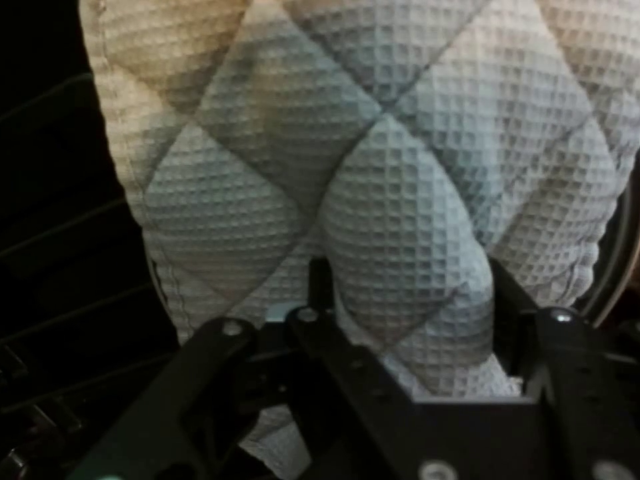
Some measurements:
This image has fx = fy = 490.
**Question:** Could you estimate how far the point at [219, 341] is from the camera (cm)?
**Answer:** The point at [219, 341] appears at a camera distance of 11.2 cm.

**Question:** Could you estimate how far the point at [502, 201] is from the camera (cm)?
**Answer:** The point at [502, 201] appears at a camera distance of 14.7 cm.

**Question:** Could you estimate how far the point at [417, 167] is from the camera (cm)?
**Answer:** The point at [417, 167] appears at a camera distance of 12.8 cm.

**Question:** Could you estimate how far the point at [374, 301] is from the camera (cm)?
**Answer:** The point at [374, 301] appears at a camera distance of 14.4 cm.

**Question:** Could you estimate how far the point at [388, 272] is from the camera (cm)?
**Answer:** The point at [388, 272] appears at a camera distance of 13.8 cm.

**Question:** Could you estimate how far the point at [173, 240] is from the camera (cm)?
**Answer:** The point at [173, 240] appears at a camera distance of 15.2 cm.

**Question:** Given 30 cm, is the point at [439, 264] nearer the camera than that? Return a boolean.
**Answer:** True

